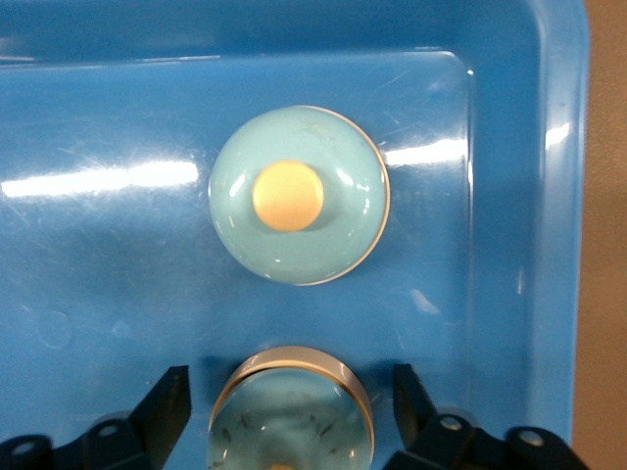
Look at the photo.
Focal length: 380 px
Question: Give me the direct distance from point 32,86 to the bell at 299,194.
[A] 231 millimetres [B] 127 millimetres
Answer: [B]

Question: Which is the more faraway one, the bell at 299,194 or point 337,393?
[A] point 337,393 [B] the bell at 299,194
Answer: [A]

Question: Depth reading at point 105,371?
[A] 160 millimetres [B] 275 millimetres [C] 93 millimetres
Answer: [A]

